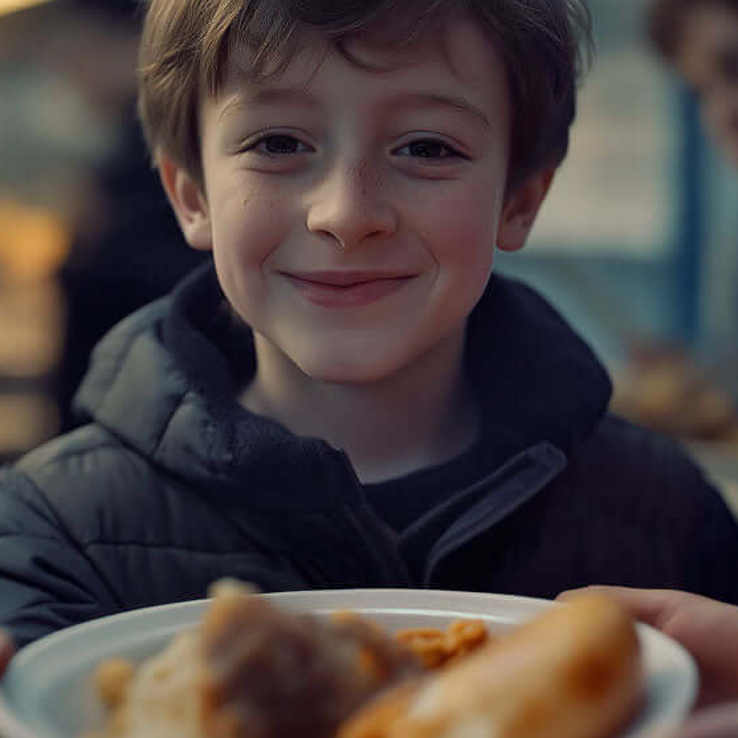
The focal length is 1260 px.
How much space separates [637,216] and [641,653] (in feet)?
7.13

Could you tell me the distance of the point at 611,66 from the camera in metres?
2.54

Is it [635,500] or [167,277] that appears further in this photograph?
[167,277]

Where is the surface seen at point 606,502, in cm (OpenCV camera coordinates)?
(12, 7, 66)

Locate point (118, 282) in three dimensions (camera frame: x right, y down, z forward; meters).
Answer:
(-0.27, -0.09, 1.34)

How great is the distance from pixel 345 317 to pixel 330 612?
0.14m

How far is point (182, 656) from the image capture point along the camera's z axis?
0.46 m

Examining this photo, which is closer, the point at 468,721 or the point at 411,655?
the point at 468,721

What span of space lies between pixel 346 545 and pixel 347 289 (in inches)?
4.8

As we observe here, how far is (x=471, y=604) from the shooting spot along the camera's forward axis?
54 centimetres

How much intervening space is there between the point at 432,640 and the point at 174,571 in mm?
154

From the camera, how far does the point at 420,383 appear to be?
26.7 inches

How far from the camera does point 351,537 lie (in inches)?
23.6

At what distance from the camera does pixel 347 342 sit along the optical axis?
0.60 meters

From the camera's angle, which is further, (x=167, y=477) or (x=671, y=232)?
(x=671, y=232)

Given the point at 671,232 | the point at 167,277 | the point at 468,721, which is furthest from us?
the point at 671,232

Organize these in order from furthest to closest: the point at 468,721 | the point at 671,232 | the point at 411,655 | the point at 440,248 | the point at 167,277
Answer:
the point at 671,232 → the point at 167,277 → the point at 440,248 → the point at 411,655 → the point at 468,721

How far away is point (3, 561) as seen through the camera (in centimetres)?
58

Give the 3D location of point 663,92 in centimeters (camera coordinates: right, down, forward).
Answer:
(58, -55, 250)

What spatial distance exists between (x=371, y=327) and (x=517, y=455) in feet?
0.33

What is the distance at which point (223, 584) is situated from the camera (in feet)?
1.61

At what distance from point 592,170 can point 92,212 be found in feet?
3.67

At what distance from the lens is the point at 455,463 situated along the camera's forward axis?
25.2 inches
